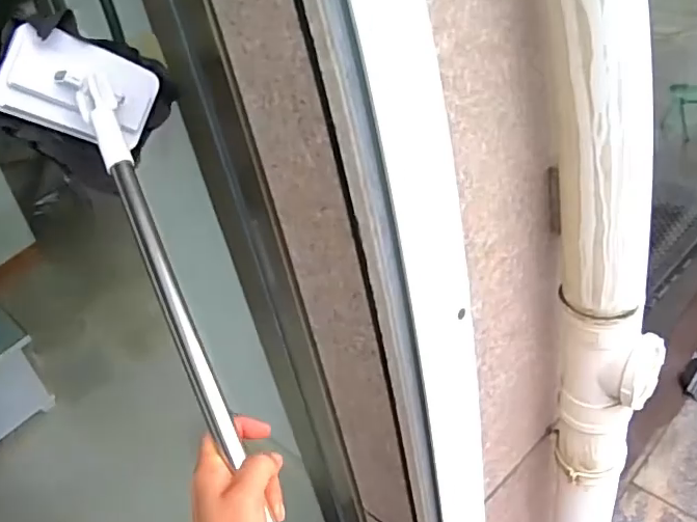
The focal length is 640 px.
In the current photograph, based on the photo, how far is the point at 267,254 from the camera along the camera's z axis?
2.472 ft

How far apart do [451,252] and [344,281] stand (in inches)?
4.53

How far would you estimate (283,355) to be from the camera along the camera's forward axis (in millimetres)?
865

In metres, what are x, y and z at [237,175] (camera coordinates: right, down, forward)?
(-0.122, -0.098, 0.710)

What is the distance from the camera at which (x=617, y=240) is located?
2.328 ft

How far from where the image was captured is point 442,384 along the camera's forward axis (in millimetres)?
659

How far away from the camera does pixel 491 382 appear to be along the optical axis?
822 millimetres

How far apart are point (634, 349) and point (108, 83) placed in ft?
2.238

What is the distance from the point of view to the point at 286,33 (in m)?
0.517

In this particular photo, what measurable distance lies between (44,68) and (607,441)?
0.862 metres

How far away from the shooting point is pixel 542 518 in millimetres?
1110

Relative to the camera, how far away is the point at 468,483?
30.45 inches

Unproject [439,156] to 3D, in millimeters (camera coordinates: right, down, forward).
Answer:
(80, -93, 556)

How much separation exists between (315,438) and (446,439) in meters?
0.300

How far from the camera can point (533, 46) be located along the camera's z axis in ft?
2.256

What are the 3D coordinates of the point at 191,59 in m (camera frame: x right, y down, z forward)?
(-0.160, -0.219, 0.643)

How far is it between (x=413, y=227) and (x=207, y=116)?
0.274 m
